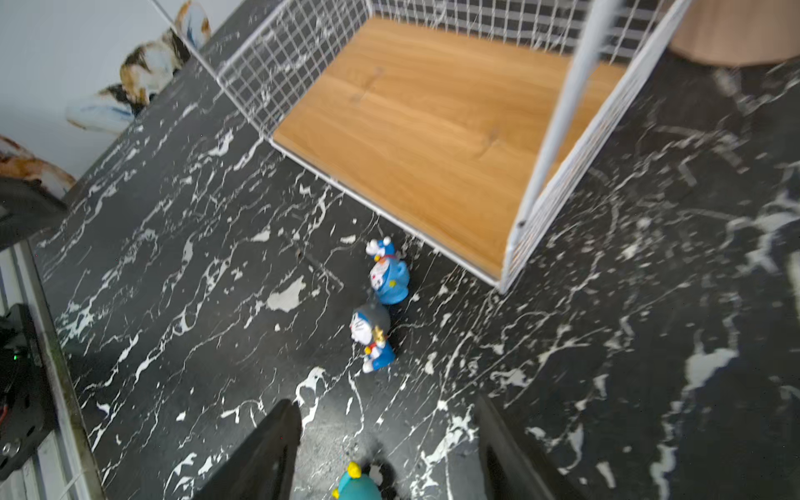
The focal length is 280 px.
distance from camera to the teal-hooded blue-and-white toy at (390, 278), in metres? approximately 0.201 m
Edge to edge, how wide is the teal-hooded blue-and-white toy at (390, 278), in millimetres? approximately 27 mm
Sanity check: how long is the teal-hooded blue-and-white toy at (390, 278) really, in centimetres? approximately 4.8 cm
